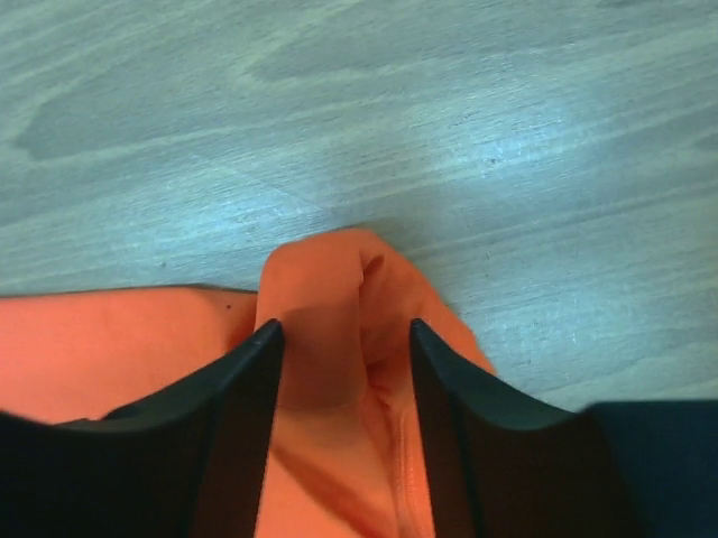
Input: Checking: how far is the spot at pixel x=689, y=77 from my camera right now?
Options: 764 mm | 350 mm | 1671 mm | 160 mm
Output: 160 mm
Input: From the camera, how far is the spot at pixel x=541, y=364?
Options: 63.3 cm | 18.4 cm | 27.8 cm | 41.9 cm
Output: 18.4 cm
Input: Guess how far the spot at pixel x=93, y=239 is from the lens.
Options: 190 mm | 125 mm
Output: 190 mm
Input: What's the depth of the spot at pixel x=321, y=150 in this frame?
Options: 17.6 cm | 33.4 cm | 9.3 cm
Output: 17.6 cm
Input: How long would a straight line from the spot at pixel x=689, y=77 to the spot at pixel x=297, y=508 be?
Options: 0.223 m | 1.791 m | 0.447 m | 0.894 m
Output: 0.223 m
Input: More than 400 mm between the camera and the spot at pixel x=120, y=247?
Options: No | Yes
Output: No
